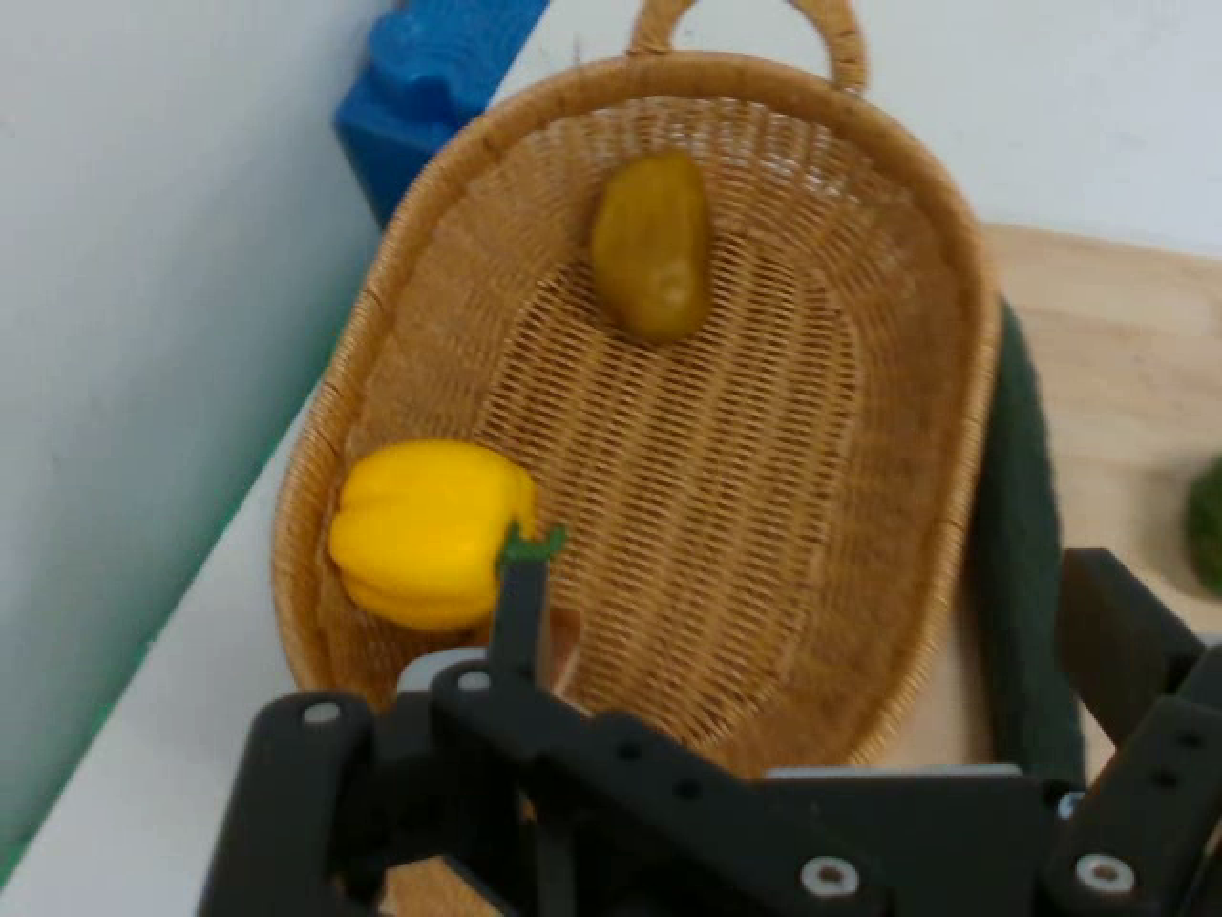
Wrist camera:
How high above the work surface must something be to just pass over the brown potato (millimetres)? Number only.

70

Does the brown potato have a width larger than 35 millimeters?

Yes.

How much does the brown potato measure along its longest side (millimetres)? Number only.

87

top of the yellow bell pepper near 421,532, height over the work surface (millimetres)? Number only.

86

